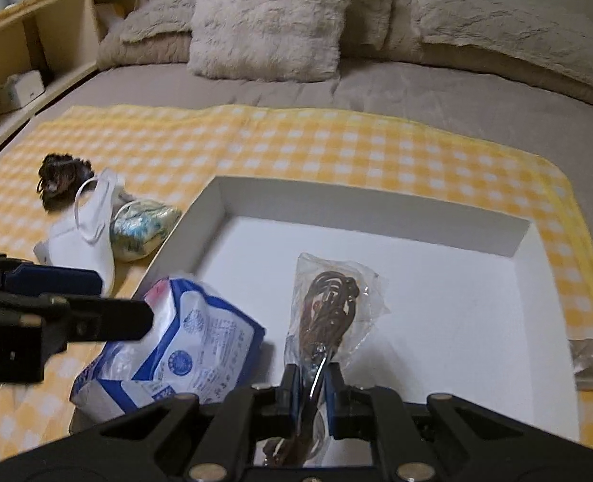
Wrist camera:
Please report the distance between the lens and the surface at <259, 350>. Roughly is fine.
26 cm
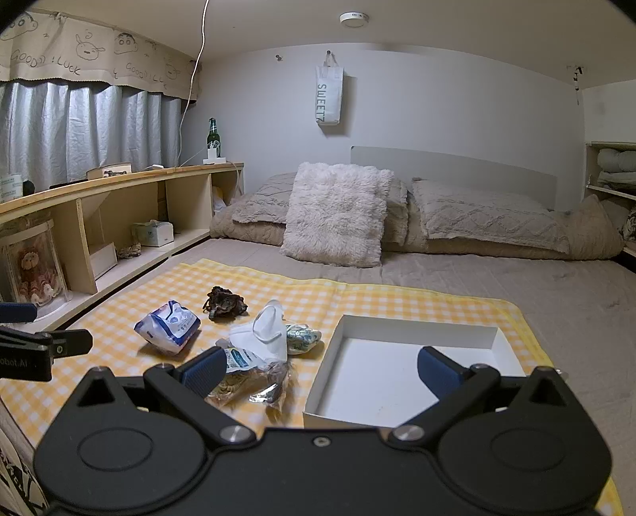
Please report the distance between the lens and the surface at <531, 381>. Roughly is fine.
7 cm
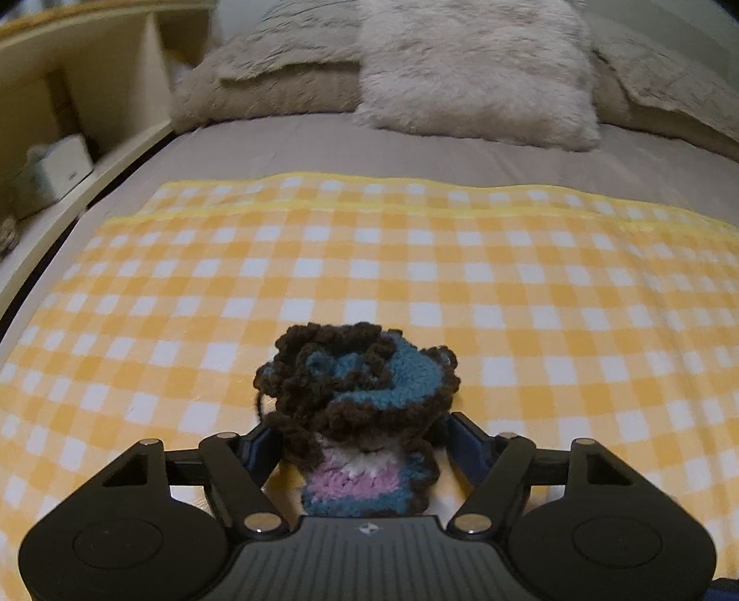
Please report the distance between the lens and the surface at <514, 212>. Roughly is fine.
28 cm
